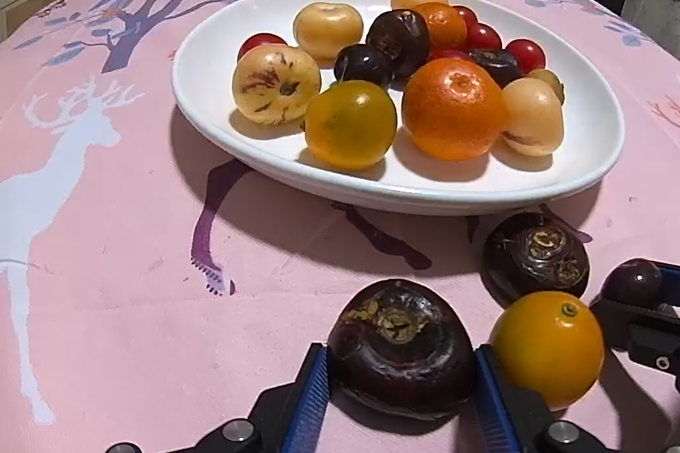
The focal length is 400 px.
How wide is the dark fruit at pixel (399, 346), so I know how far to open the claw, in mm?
Approximately 45 mm

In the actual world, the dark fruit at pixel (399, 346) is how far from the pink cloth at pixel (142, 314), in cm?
Approximately 10 cm

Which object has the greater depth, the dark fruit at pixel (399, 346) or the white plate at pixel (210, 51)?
The white plate

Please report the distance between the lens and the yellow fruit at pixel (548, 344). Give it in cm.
Approximately 11 cm

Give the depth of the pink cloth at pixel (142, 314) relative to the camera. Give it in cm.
Approximately 12 cm

